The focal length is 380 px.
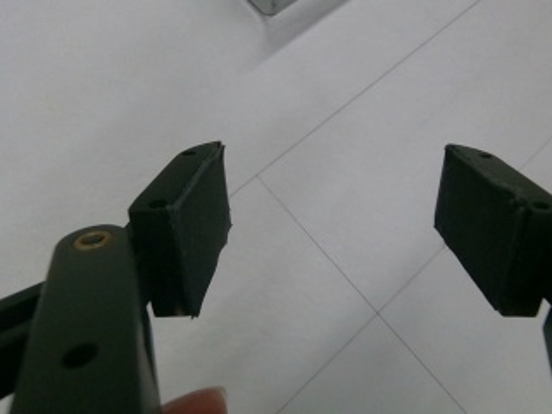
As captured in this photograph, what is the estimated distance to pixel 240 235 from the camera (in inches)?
7.46

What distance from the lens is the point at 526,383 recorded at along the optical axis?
0.579ft

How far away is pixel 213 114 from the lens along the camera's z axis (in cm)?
20.3

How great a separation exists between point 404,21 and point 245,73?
0.102m

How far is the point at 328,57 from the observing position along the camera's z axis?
213 mm

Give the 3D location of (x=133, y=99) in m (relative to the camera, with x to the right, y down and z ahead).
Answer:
(-0.074, -0.057, 0.204)

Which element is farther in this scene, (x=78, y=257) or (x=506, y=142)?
(x=506, y=142)

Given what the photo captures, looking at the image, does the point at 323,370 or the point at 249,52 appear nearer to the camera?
the point at 323,370

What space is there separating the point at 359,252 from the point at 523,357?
99 millimetres

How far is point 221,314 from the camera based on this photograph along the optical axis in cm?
18.1

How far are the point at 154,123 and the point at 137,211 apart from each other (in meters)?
0.134

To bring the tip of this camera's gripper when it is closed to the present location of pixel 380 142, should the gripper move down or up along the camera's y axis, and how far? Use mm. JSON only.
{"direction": "up", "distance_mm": 31}

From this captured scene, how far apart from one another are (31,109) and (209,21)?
104 mm

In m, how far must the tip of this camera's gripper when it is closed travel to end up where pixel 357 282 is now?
0.093

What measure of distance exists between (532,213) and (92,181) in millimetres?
188

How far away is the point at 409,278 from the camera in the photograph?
0.612ft

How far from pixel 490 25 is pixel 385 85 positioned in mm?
84

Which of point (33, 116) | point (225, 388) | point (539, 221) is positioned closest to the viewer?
point (539, 221)

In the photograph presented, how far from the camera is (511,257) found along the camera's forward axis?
77mm

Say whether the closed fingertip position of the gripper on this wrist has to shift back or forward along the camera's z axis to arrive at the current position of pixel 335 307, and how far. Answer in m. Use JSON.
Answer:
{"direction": "forward", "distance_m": 0.076}

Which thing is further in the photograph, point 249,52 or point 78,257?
point 249,52

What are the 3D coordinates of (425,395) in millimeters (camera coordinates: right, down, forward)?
(72, 91, 174)

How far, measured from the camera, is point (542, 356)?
179 millimetres

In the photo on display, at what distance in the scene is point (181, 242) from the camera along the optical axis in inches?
3.24

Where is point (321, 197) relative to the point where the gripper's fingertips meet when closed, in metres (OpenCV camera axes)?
(0.010, 0.000, 0.088)

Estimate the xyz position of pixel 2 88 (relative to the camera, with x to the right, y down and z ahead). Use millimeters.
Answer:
(-139, -60, 203)

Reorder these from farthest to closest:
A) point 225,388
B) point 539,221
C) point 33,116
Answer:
point 33,116 → point 225,388 → point 539,221
